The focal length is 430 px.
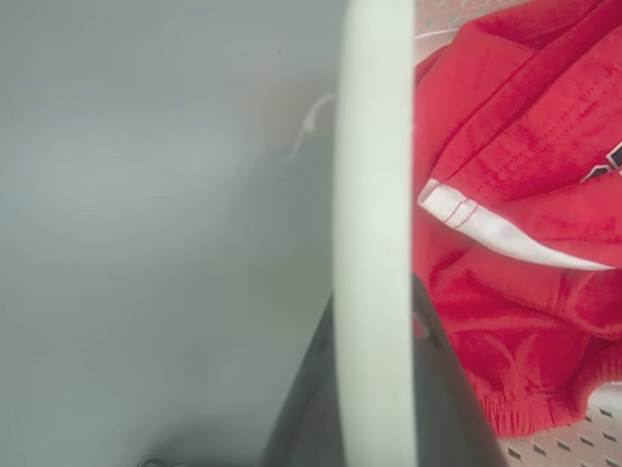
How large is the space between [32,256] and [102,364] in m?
0.096

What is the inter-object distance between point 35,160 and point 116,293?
112 mm

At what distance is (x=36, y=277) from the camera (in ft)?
1.169

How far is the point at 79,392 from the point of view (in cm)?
36.2

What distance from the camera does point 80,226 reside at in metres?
0.356

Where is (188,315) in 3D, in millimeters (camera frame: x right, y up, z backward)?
(-97, -66, -364)

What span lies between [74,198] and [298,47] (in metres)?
0.207

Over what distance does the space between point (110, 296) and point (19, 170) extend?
11.0 centimetres

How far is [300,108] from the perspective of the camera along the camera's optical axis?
362mm

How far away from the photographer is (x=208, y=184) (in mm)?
363

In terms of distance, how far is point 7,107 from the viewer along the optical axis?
34.3cm

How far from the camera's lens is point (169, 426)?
1.211ft

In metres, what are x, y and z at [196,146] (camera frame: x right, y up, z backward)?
(-0.088, 0.068, -0.360)

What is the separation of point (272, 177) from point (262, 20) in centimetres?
12.3

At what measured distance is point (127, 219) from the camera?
35.9cm

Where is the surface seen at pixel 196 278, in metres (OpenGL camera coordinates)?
(-0.090, -0.037, -0.363)

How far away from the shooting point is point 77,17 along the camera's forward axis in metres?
0.342

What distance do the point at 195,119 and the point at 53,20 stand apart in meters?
0.114
